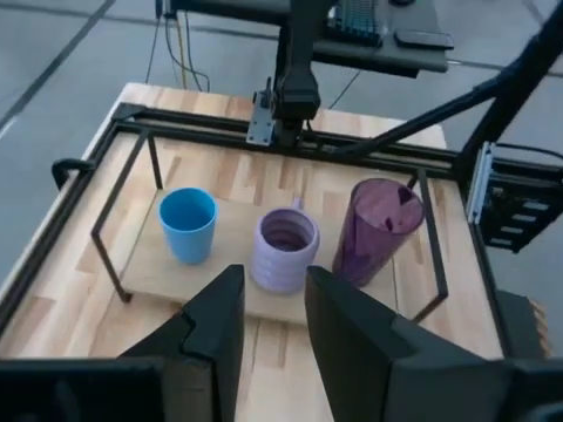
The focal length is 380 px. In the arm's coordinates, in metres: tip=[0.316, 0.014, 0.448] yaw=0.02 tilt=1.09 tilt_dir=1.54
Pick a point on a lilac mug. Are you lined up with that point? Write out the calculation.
Lilac mug: at (286, 233)
Spot straight below the gripper: below the picture
Error right in the picture ≈ 0.083 m
Error up in the picture ≈ 0.292 m
Picture right, in the arm's axes = (cos(yaw), sin(yaw)) = (cos(0.02), sin(0.02)) = (1.000, 0.020)
Picture up, in the arm's axes = (-sin(yaw), cos(yaw)) = (-0.020, 1.000)
Move = error right * picture right + error up * picture up = 0.083 * (1.000, 0.020) + 0.292 * (-0.020, 1.000) = (0.077, 0.294) m
New position = tip + move = (0.316, 0.014) + (0.077, 0.294) = (0.393, 0.308) m
Distance to move = sqrt(0.077^2 + 0.294^2) = 0.304 m
Lined up (within 0.02 m)? 0.304 >= 0.02, so no
